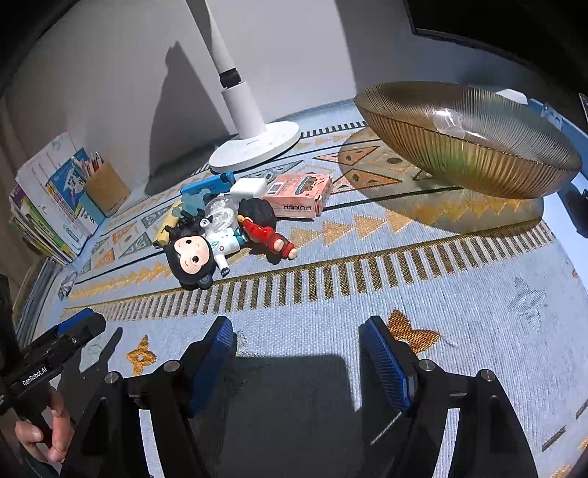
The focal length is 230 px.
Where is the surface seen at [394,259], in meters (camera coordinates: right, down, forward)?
(0.066, -0.001, 0.143)

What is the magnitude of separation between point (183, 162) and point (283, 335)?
46.1 cm

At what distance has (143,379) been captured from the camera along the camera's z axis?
62 millimetres

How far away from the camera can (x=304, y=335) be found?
12.9 cm

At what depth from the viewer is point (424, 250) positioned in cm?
14.0

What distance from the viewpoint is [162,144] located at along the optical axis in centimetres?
39.6

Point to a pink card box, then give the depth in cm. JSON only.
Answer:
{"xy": [300, 195], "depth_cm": 18.1}

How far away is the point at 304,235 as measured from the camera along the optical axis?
0.18m

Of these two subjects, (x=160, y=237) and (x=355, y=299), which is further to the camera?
(x=160, y=237)

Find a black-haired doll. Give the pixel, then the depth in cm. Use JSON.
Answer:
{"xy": [191, 257], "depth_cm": 15.9}

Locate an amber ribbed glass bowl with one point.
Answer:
(469, 147)

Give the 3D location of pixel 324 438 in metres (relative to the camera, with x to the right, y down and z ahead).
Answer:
(0.014, 0.090, 0.088)

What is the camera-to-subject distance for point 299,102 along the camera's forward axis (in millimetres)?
352

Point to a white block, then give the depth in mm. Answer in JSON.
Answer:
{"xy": [247, 187], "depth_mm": 202}

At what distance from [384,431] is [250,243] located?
17.0cm

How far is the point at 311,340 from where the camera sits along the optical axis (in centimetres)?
12.6

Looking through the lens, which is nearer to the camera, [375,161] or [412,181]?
[412,181]

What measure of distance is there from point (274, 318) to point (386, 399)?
8.4 centimetres

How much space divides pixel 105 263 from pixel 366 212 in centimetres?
38.8

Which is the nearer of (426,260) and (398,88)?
(426,260)

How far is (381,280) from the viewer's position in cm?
13.7
